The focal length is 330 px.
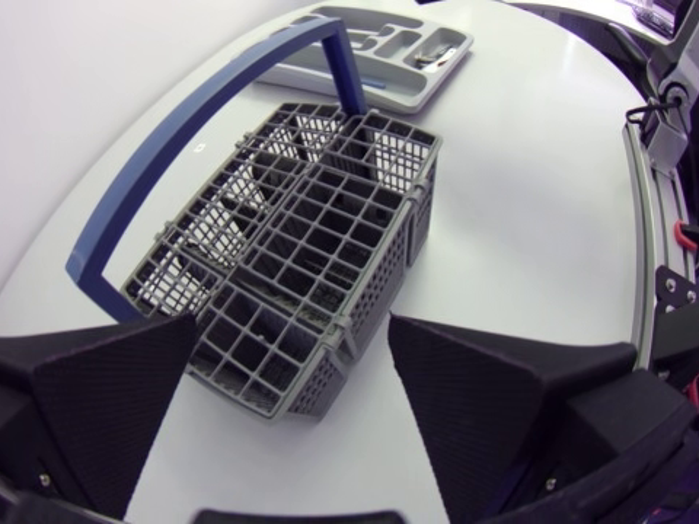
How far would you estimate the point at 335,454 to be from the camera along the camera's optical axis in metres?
0.236

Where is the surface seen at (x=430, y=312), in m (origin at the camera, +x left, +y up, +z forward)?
(-0.072, -0.045, 0.286)

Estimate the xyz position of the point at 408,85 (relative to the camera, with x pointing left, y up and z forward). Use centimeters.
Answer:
(-9.5, 25.7, 43.4)

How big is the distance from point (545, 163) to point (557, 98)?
176 millimetres

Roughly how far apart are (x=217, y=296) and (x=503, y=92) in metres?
0.488

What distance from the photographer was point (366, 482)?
0.222m

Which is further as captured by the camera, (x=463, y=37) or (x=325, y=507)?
(x=463, y=37)

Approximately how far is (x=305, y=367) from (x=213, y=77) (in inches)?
5.80

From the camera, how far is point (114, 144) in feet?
1.684

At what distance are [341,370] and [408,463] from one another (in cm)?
10.0

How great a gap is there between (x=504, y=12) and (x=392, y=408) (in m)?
0.902

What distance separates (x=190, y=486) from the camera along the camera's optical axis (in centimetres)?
22.4

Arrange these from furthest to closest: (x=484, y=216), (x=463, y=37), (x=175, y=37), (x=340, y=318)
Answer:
(x=175, y=37)
(x=463, y=37)
(x=484, y=216)
(x=340, y=318)

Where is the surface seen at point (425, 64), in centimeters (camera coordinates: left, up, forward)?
(-13.7, 31.7, 46.4)

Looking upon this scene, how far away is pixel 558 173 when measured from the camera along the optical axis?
33.9 centimetres

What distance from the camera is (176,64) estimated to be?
0.584 metres

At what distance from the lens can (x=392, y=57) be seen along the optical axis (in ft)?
1.577

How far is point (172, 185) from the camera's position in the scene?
416mm

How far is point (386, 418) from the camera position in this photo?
0.247 metres

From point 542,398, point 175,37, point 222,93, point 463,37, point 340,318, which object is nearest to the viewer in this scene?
point 542,398

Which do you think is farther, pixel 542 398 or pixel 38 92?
pixel 38 92

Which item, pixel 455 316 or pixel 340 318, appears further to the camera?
pixel 455 316
